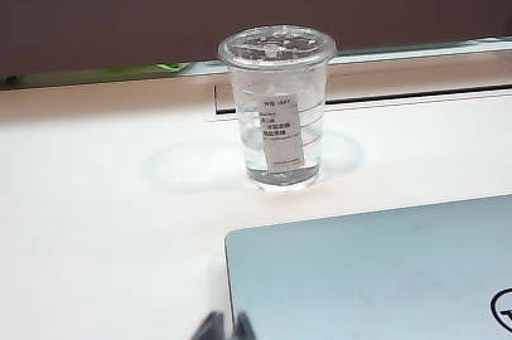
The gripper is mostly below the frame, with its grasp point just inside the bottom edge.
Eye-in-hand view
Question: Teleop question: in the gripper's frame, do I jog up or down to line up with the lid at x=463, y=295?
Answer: down

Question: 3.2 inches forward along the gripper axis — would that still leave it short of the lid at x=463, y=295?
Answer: yep

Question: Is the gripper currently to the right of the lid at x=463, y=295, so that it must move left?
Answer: nope

